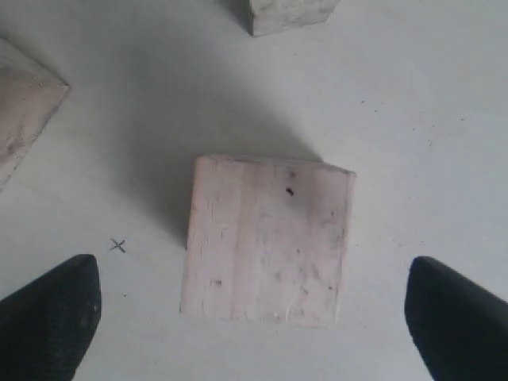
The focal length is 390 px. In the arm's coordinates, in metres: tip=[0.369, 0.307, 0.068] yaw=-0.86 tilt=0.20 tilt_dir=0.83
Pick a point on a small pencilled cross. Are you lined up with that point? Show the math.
Small pencilled cross: pixel (117, 247)
Where the gripper would land: (252, 254)
Error right in the image ≈ -0.073 m
Error up in the image ≈ -0.024 m
Image right, in the arm's axes = (cos(yaw), sin(yaw)) = (cos(-0.86), sin(-0.86)) = (0.652, -0.758)
Image up, in the arm's axes = (-sin(yaw), cos(yaw)) = (0.758, 0.652)
Move = error right × image right + error up × image up = -0.073 × (0.652, -0.758) + (-0.024) × (0.758, 0.652) = (-0.066, 0.040) m
Goal = tip + move = (0.369, 0.307) + (-0.066, 0.040) = (0.303, 0.347) m
Distance to move = √((-0.066)² + 0.040²) = 0.077 m
Lined up (within 0.02 m)? 0.077 ≥ 0.02, so no
